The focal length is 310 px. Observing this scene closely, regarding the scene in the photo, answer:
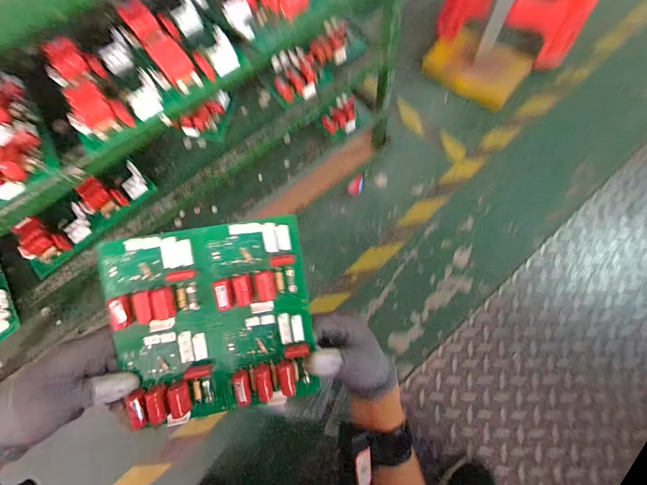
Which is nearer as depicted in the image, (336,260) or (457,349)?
(457,349)

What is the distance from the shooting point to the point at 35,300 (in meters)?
0.381

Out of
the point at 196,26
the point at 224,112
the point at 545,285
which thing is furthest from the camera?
the point at 545,285

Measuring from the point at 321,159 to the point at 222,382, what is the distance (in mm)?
406

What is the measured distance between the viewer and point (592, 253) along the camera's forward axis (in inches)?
26.64

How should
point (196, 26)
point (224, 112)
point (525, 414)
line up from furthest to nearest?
point (525, 414) > point (224, 112) > point (196, 26)

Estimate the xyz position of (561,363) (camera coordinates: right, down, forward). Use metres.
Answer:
(0.452, 0.230, 0.594)

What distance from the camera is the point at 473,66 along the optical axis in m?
0.836

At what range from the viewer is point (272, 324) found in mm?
296

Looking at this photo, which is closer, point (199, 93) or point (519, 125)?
point (199, 93)

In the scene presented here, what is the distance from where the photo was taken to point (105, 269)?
0.283m

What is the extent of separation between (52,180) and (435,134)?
0.826m

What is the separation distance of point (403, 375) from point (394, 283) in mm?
189

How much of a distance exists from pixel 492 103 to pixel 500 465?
82.3 centimetres

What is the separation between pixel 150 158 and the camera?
0.443m

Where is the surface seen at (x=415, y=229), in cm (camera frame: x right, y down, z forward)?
(21.7, -3.2, 73.8)

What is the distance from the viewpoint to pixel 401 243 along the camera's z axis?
28.69 inches

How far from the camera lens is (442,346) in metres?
0.637

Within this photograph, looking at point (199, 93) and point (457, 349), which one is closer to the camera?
point (199, 93)

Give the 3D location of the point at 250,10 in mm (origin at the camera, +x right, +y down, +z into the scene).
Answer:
(-82, -257, 347)

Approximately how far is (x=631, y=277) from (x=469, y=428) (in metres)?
0.439

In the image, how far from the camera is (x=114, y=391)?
0.272 m

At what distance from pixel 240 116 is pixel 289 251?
0.275m
